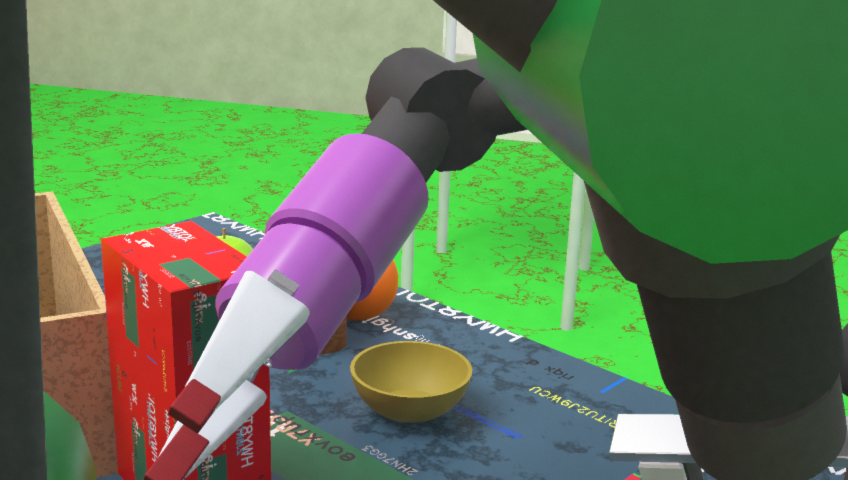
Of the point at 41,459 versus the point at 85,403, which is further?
the point at 85,403

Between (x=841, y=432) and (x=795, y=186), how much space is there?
150 mm

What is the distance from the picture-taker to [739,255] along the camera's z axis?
0.291 meters

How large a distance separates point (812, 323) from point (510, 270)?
8.249 ft

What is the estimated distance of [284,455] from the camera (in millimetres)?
786

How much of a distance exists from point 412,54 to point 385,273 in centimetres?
34.3

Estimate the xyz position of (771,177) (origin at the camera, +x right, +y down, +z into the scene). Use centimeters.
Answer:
(8.9, -1.6, 28.5)

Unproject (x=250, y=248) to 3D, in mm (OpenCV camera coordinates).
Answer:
(-160, 8, 1028)

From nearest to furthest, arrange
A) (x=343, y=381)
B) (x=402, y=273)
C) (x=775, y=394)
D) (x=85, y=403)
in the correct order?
(x=775, y=394) < (x=85, y=403) < (x=343, y=381) < (x=402, y=273)

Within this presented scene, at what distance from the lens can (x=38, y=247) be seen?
0.940m

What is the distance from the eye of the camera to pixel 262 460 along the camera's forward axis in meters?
0.701

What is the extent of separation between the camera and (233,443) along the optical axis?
68.3cm

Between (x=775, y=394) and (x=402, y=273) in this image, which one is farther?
(x=402, y=273)

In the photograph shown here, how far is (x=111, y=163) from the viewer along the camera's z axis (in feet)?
11.845

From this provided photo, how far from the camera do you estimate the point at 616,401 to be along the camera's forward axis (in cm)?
87.7

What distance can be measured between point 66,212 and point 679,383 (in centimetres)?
299.2

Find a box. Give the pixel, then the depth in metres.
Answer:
[169, 344], 0.639 metres

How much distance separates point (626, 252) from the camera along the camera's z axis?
1.133ft
